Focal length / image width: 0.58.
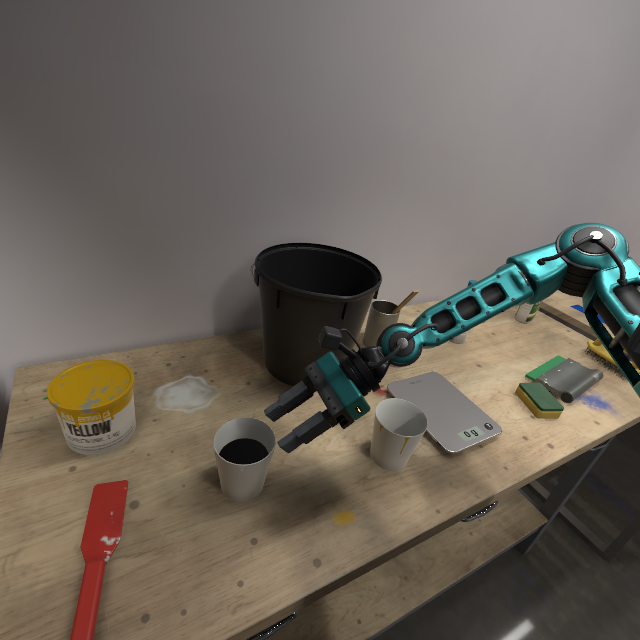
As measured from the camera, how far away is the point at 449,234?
4.123 ft

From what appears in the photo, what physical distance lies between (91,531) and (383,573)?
954 millimetres

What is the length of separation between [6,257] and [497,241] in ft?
4.648

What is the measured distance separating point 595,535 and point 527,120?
169.7 cm

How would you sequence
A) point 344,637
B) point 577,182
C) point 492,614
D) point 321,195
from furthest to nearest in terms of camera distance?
point 577,182 → point 492,614 → point 344,637 → point 321,195

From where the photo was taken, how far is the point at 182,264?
88.0 centimetres

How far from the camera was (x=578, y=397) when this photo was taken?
1004mm

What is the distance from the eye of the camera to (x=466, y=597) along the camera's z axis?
1391mm

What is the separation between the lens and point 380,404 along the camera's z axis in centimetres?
72.5

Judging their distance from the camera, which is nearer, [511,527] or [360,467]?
[360,467]

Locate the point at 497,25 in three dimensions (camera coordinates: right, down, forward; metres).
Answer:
(0.441, -0.731, 0.953)

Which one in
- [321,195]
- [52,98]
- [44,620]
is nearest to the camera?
[44,620]

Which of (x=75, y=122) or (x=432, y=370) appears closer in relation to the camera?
(x=75, y=122)

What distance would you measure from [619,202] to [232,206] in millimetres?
1720

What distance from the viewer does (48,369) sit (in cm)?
82.5

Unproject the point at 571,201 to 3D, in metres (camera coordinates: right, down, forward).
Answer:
(0.978, -0.461, 1.492)

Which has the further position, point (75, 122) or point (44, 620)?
point (75, 122)

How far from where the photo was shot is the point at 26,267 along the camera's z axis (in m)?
0.737

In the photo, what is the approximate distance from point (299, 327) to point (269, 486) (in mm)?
300

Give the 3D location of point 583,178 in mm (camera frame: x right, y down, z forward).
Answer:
(997, -536, 1453)

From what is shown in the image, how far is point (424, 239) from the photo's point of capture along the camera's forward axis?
47.76 inches

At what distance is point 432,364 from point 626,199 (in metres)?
1.384

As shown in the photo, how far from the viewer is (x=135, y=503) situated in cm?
60.0
